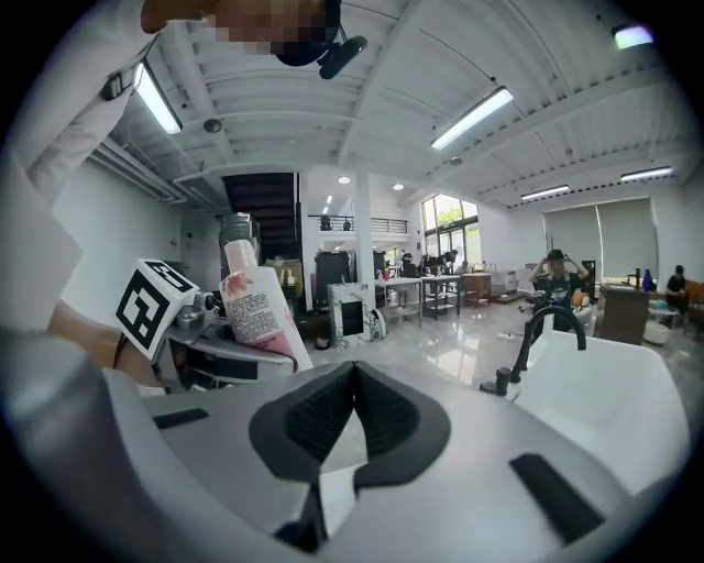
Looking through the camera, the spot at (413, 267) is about 3.91 m away.
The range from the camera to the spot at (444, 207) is 5.34 m.
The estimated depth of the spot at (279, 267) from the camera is 2.24 m.
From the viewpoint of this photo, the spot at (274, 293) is 0.16 m away.
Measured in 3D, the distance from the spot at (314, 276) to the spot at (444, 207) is 5.38 m.
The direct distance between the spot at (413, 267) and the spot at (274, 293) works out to 4.05 m.
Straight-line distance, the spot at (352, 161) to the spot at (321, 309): 2.65 m.
